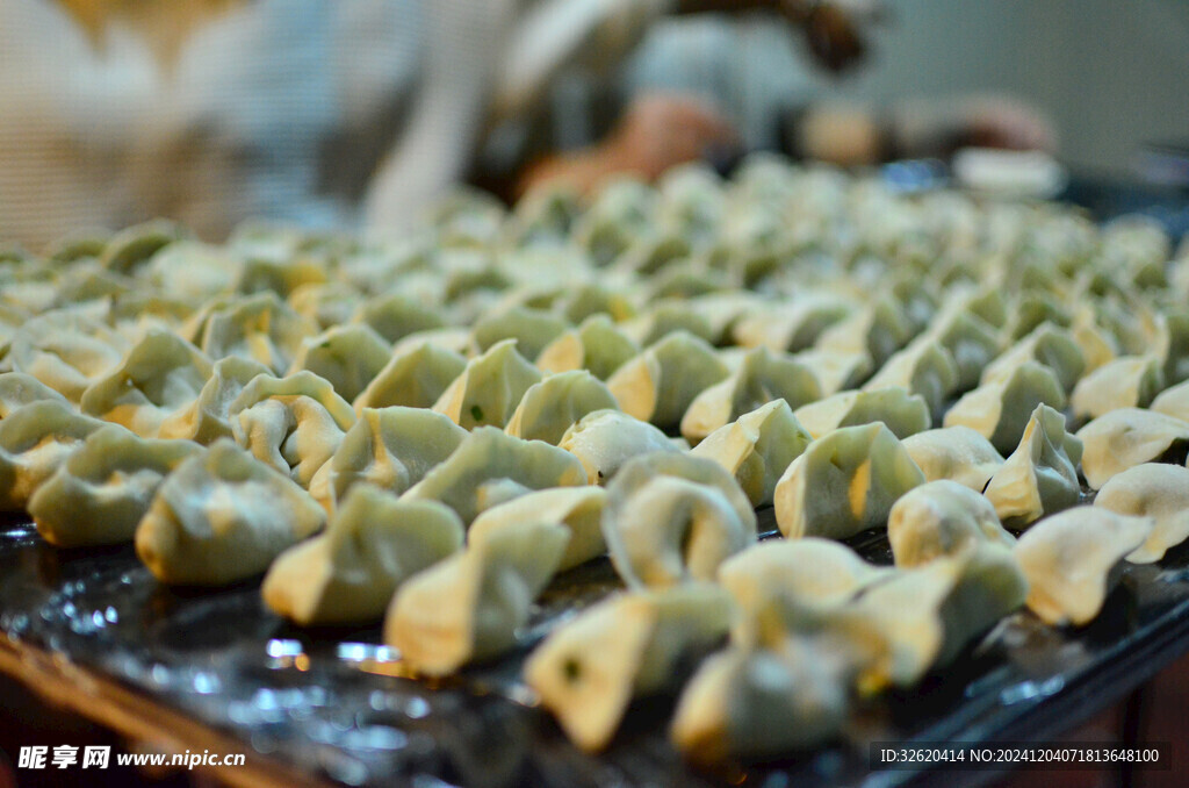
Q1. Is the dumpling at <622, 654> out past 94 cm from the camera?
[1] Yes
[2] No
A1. [2]

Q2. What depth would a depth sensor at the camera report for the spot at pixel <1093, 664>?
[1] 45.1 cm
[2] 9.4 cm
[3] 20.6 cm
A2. [1]

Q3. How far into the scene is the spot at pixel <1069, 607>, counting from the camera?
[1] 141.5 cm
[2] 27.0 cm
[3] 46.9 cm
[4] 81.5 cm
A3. [3]

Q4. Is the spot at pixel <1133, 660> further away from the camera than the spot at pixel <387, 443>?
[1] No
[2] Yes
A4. [1]

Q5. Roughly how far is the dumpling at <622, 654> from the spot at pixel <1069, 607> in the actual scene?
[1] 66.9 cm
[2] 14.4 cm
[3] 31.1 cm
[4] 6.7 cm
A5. [2]

